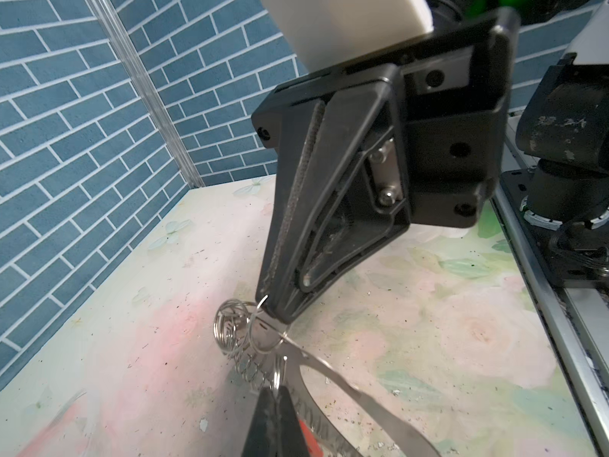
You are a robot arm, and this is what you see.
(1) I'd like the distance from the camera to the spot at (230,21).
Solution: 54.0 centimetres
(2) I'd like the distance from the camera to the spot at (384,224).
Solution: 11.7 centimetres
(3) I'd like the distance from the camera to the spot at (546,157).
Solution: 28.8 centimetres
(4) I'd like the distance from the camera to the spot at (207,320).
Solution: 34.5 centimetres
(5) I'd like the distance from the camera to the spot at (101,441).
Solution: 24.9 centimetres
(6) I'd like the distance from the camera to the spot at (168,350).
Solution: 32.3 centimetres
